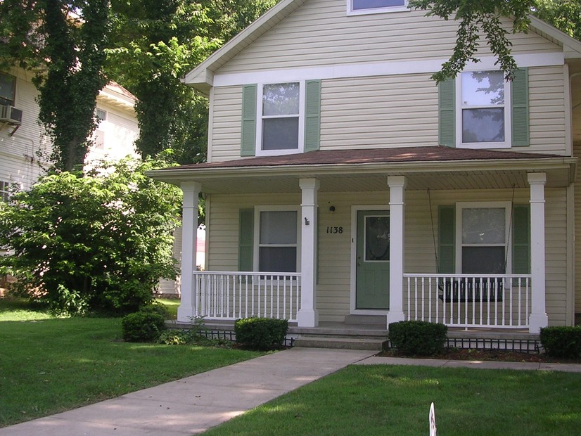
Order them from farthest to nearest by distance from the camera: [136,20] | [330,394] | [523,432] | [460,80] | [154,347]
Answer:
[136,20] → [460,80] → [154,347] → [330,394] → [523,432]

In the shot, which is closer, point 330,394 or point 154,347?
point 330,394

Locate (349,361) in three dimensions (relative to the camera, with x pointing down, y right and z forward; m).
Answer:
(2.06, 0.85, 9.75)

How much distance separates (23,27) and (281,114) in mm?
9916

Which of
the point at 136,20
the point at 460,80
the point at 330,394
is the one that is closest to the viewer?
the point at 330,394

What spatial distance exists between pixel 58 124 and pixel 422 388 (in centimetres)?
1570

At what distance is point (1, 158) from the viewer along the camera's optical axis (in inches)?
833

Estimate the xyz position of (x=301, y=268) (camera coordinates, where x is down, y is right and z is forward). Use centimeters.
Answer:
(93, 20, 1233)

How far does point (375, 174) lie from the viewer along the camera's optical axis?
448 inches

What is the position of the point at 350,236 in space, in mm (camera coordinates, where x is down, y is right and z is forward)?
(370, 1197, 13409)

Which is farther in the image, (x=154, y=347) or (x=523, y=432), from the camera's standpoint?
(x=154, y=347)

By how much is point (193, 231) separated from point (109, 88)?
13613mm

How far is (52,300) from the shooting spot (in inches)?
642

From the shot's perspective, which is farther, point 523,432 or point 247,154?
point 247,154

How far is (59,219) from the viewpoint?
55.0 ft

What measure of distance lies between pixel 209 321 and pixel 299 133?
4199 millimetres

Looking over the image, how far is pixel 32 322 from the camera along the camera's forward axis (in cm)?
1404

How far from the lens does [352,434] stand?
5.68m

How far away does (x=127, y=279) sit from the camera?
54.9 feet

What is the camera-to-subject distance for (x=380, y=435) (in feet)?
18.5

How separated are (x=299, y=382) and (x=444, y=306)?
4154mm

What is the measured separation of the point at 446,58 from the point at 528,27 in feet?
5.34

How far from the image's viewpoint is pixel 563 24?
2316 cm
